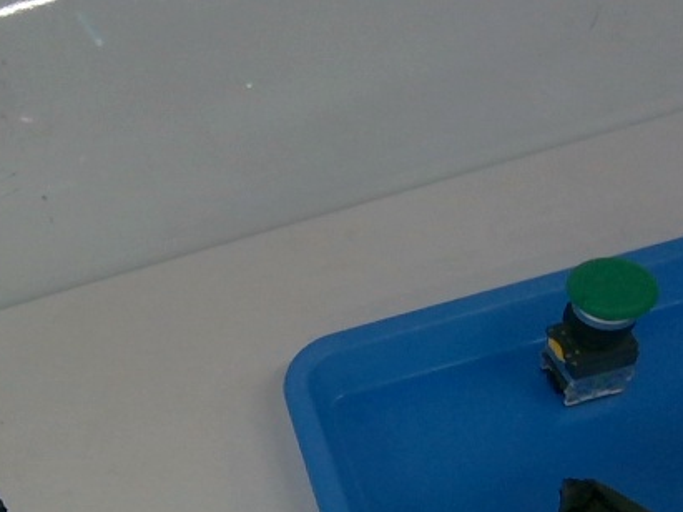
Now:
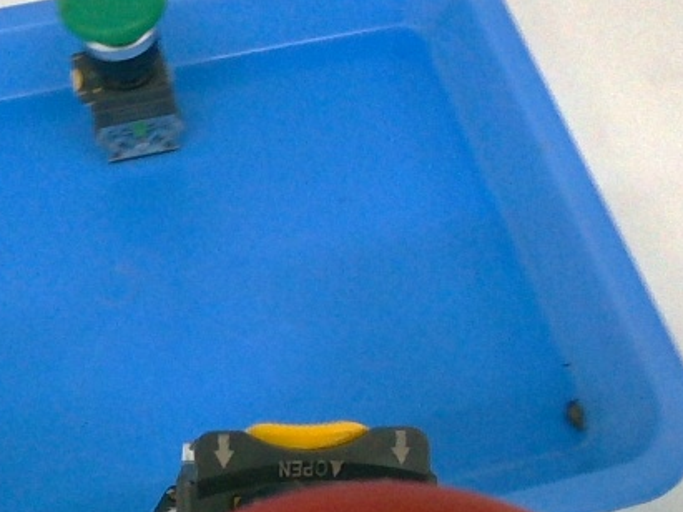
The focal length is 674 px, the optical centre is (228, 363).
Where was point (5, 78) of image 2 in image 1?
[459, 348]
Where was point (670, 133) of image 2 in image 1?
out of view
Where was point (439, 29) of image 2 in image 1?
out of view
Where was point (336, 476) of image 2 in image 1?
out of view
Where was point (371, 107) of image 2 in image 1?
out of view
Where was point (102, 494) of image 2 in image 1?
out of view
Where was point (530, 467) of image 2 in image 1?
out of view
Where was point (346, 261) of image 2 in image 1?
out of view
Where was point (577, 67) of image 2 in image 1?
out of view
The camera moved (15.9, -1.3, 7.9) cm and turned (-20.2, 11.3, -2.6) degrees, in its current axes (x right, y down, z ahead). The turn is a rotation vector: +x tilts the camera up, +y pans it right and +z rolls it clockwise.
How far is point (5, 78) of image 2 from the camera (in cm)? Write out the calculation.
Same point in image 1: (459, 348)
Lens distortion: small
Corrected for the turn = (459, 348) rotated by (20.2, -11.3, 2.6) degrees = (334, 112)
Parallax in x = 334 - 5 = 329 px
Pixels from centre = 334 - 228 = 106 px
Depth = (focal length * move right - pixels from centre * move ahead) / parallax = (674 * 15.9 - 106 * 7.9) / 329 = (10716.6 - 837.4) / 329 = 9879.2 / 329 = 30.0 cm
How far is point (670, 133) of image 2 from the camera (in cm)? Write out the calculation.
Same point in image 1: out of view, so can't triangulate
Depth by eye ~ 30.8 cm
